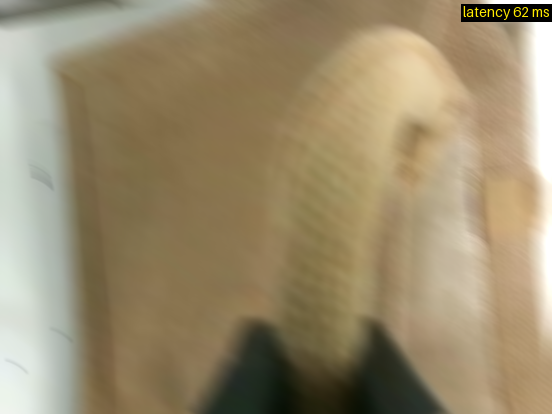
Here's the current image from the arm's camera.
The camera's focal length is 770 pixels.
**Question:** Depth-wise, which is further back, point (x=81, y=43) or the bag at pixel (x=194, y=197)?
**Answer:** Point (x=81, y=43).

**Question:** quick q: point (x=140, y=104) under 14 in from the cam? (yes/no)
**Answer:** No.

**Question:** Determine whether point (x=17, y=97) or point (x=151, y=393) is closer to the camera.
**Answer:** Point (x=151, y=393).

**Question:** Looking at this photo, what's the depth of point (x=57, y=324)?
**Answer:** Around 19.5 in.

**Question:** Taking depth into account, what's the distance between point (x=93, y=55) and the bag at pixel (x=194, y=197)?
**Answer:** Around 4.8 in.

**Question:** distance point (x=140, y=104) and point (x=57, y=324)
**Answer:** Around 5.9 in.

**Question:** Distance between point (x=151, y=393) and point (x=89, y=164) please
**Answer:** Around 5.8 in.

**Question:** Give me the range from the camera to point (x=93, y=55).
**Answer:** Around 19.2 in.

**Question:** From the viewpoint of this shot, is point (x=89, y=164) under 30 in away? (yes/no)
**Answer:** Yes.

